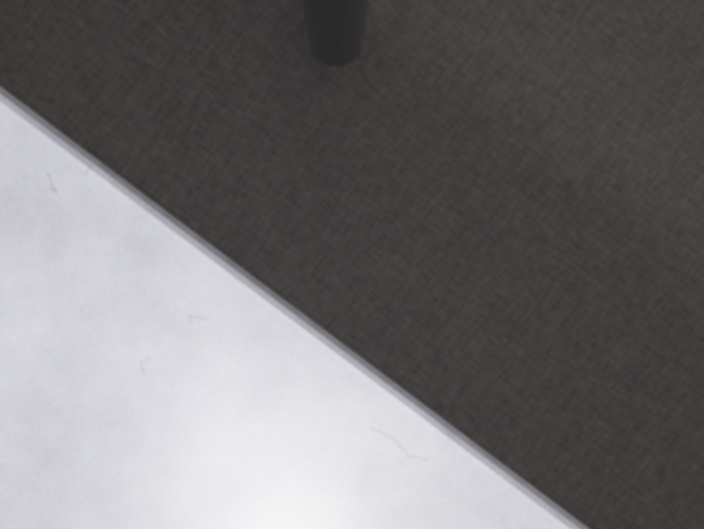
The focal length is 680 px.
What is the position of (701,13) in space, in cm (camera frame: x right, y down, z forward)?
(52.2, -37.3, 103.1)

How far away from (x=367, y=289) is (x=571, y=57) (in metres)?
0.460

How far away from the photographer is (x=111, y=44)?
100.9 cm

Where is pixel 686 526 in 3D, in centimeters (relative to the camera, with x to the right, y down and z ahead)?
(51.2, 40.1, 101.3)

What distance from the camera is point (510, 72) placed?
1.022m

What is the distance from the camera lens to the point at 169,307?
8.87 inches

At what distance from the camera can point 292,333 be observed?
0.226 metres

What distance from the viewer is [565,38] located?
3.364 ft

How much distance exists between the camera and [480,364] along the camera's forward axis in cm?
101.1

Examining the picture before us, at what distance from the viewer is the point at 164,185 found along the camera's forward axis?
1.006 m

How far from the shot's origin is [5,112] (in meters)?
0.225

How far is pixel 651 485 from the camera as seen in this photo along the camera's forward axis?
1.013 m

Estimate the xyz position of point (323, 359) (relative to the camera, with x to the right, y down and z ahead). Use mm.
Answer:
(-10, 32, 226)
